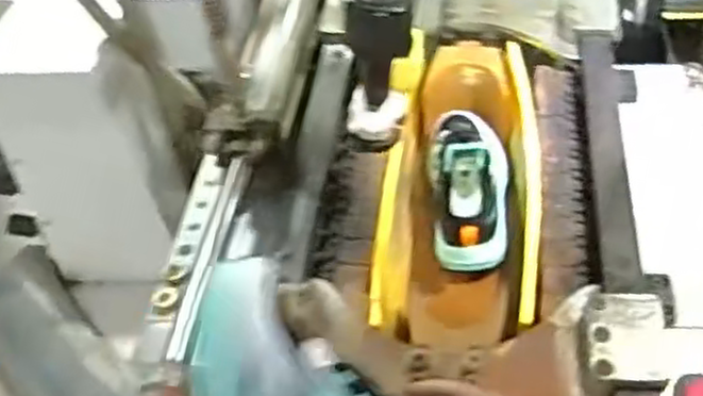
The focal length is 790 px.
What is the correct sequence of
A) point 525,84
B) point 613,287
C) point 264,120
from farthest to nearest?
1. point 525,84
2. point 264,120
3. point 613,287

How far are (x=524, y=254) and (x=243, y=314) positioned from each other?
39.7 cm

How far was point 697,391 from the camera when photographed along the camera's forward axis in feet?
1.98

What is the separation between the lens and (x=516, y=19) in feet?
3.31

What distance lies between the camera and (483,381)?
60.8cm

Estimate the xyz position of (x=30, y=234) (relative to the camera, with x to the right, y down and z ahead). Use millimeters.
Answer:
(-393, 46, 1062)

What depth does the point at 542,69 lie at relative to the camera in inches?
35.84

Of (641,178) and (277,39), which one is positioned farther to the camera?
(277,39)

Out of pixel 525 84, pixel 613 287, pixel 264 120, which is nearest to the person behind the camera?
pixel 613 287

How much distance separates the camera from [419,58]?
855 mm

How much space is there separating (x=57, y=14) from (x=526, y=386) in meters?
0.69

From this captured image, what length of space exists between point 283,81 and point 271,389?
54.0 cm

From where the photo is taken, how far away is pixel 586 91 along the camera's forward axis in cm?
82.0

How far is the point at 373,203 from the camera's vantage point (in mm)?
798

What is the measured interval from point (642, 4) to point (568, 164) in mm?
244

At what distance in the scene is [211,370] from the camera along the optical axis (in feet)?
1.27

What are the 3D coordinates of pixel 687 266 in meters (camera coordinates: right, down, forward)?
(0.310, 0.064, 0.694)

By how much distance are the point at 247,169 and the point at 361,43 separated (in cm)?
19.0

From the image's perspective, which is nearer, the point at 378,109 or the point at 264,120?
the point at 378,109

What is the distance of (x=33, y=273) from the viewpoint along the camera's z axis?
122.0 centimetres

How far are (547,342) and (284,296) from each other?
217 mm

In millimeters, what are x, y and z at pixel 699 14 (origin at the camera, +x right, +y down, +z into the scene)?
(413, -219, 891)
